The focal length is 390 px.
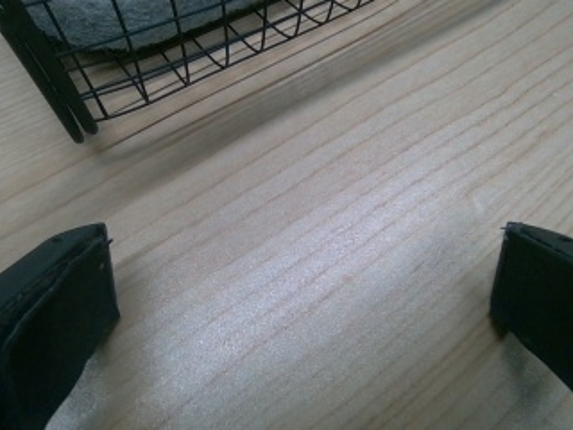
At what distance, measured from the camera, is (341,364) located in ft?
0.31

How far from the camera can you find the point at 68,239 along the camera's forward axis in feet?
0.23

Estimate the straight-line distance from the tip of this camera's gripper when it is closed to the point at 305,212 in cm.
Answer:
0.8

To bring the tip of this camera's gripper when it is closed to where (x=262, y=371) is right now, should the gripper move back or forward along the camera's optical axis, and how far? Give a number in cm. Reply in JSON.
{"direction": "back", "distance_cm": 2.2}

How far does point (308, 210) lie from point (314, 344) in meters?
0.04

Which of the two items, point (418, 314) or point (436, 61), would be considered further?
point (436, 61)

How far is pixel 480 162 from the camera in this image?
0.399 feet

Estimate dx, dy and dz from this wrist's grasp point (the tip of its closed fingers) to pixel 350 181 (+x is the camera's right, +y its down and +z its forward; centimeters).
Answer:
(1.6, -1.6, 0.3)

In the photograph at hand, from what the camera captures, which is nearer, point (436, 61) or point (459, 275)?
point (459, 275)

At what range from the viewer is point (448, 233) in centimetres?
11.0

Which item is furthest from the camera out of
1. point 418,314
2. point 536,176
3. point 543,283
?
point 536,176

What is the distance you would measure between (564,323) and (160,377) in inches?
3.32

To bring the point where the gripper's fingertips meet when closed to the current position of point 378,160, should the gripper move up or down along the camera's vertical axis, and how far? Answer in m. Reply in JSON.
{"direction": "up", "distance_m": 0.023}

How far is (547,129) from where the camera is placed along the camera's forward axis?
0.13m

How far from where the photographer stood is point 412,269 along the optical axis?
105 mm

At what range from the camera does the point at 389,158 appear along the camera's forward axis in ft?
0.39

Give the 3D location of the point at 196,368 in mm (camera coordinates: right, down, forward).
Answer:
(-22, 36, 91)

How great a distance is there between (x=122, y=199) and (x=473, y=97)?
117mm

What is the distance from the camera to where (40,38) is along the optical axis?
3.10 inches

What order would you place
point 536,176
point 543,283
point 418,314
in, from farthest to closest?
point 536,176 → point 418,314 → point 543,283

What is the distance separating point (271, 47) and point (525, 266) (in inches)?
3.93

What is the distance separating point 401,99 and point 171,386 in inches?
4.34

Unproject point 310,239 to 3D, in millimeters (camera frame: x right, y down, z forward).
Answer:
(6, 7, 107)

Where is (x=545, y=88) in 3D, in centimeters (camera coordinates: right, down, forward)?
(8.7, -4.3, 13.6)

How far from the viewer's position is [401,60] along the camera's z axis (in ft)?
0.46

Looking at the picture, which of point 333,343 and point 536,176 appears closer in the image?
point 333,343

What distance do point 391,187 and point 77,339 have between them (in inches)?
3.50
